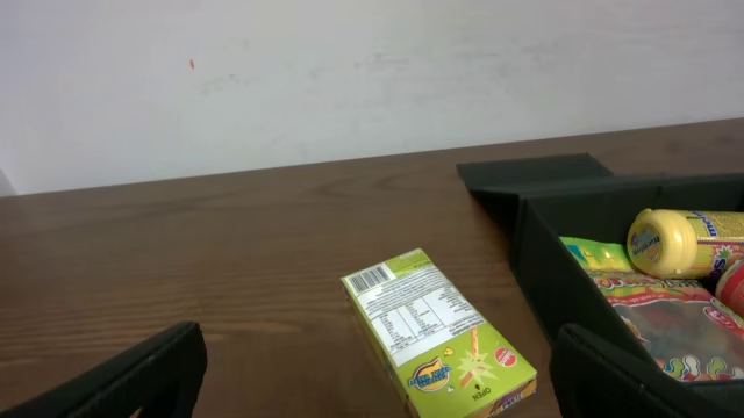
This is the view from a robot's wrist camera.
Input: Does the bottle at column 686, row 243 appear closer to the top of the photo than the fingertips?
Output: yes
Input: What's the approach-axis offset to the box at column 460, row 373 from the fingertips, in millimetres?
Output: 100 mm
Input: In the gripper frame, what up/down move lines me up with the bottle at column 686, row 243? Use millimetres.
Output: down by 78 mm
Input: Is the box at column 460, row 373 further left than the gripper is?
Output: no
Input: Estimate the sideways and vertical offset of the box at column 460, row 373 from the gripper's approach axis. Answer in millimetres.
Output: right by 55 mm, down by 128 mm
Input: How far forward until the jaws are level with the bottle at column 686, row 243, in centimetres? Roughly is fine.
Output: 18 cm
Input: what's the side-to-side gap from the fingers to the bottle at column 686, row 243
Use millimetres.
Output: right by 239 mm
